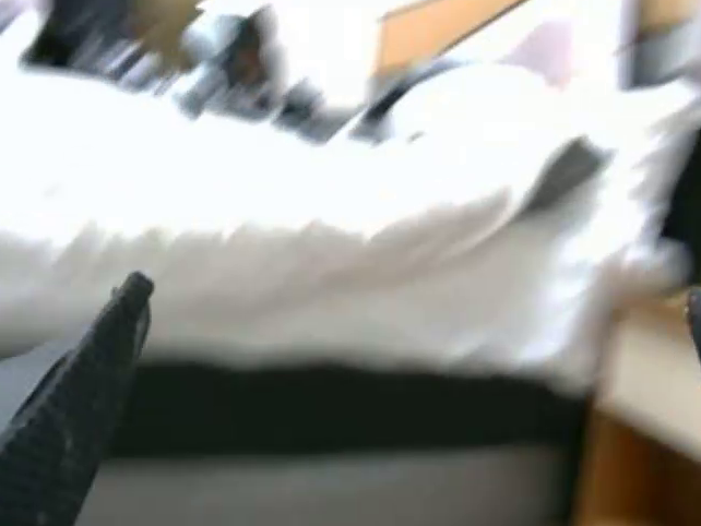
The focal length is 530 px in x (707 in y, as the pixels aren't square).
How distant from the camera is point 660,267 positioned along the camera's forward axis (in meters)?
1.049

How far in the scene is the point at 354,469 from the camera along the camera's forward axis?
0.833 meters

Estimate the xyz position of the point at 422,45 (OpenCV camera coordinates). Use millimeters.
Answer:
(303, -687, 2273)

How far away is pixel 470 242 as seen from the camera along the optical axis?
84.4 centimetres

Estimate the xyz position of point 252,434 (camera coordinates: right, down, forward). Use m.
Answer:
(-0.142, 0.189, 0.779)

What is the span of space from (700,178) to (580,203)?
0.931 feet

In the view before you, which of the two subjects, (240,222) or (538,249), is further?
(538,249)

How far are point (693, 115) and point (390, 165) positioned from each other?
0.729 metres

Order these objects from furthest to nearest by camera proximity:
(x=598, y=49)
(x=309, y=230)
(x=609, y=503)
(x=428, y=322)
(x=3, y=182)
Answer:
(x=598, y=49)
(x=609, y=503)
(x=428, y=322)
(x=309, y=230)
(x=3, y=182)

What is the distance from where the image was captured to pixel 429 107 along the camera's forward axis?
105.2 cm

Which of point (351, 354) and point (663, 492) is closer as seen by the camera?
point (351, 354)

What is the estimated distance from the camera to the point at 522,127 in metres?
0.943

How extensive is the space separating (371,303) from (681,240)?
2.598 feet

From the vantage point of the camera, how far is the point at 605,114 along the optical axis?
48.20 inches

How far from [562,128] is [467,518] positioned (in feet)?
1.902

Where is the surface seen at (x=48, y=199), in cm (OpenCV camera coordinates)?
(-32.6, -5.1, 59.6)

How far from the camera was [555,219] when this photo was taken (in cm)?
102.1

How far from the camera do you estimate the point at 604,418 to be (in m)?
1.027

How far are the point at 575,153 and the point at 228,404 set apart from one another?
2.418 ft

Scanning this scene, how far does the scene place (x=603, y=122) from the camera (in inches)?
46.87

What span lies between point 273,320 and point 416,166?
0.932ft

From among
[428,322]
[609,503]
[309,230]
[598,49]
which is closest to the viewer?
[309,230]

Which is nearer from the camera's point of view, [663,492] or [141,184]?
[141,184]
